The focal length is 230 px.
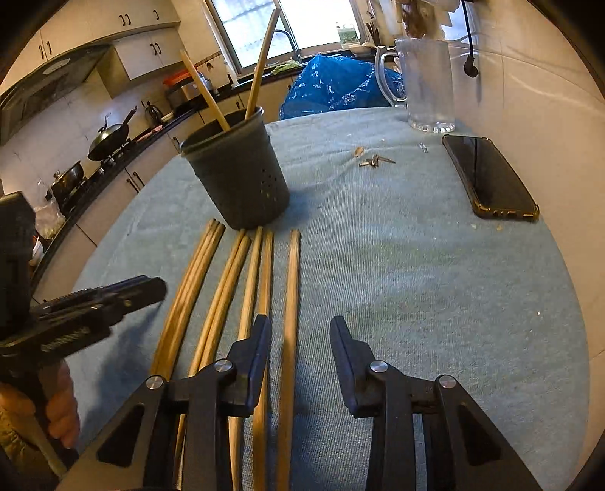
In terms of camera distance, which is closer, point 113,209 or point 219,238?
point 219,238

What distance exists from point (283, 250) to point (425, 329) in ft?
0.413

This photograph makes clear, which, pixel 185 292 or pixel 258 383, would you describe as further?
pixel 185 292

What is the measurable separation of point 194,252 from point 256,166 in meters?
0.109

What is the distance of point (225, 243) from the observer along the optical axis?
224 millimetres

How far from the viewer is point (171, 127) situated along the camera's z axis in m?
1.118

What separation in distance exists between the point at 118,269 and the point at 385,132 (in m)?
0.447

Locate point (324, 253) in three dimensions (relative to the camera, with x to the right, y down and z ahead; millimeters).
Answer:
(21, -6, 179)

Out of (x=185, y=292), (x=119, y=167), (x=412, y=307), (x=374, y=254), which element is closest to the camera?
(x=412, y=307)

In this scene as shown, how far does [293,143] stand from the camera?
0.339m

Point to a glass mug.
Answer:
(427, 83)

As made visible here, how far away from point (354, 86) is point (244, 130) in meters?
0.641

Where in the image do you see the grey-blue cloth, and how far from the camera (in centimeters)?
(397,283), 14.5 centimeters

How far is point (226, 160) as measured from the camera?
0.167 meters

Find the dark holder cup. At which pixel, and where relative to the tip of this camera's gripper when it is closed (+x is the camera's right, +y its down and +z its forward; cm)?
(238, 174), offset (-5.0, -10.9, 5.0)

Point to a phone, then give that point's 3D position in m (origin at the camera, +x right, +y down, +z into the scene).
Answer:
[488, 178], at (0.197, -0.086, 0.167)

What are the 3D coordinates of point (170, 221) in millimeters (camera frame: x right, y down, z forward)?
(-184, -58, 296)

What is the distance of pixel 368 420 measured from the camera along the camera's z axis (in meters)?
0.097

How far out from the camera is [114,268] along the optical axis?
0.895 ft

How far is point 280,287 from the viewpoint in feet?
0.563

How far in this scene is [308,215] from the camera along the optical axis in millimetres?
214
